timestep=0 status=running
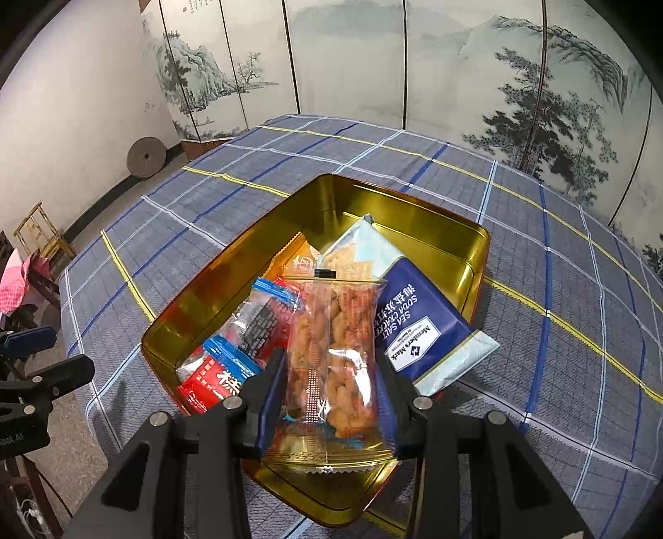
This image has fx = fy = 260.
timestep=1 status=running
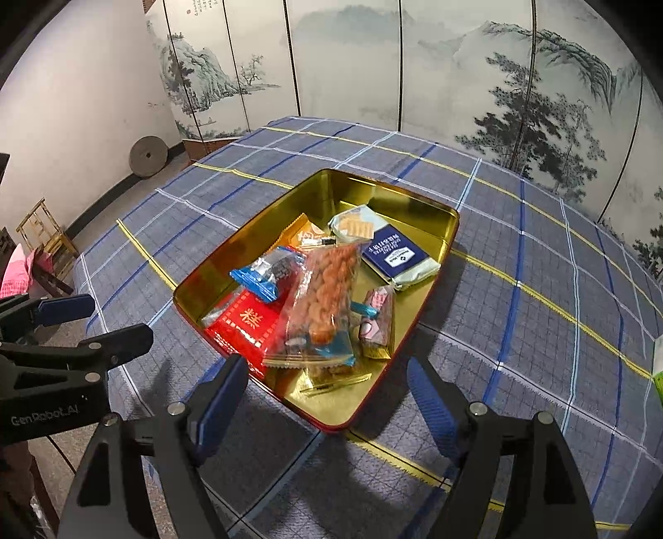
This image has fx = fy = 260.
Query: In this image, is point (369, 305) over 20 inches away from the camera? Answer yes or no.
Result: no
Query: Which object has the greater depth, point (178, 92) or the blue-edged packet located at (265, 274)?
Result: point (178, 92)
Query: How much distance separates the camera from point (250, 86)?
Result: approx. 41.7 inches
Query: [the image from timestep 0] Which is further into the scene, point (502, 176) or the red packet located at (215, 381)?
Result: point (502, 176)
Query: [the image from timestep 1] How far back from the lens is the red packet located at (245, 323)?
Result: approx. 6.9 inches
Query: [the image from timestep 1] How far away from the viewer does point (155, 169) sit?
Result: approx. 83.8 inches
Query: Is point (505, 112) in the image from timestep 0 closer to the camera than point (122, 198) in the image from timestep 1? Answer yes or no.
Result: yes
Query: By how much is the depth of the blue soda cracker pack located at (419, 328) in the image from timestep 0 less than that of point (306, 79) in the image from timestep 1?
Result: 30.2 inches
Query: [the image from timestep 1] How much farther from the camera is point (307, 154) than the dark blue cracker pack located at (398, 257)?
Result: approx. 8.0 inches
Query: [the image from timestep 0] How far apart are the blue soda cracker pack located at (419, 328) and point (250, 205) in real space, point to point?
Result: approx. 10.5 inches
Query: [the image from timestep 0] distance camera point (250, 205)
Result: approx. 12.1 inches
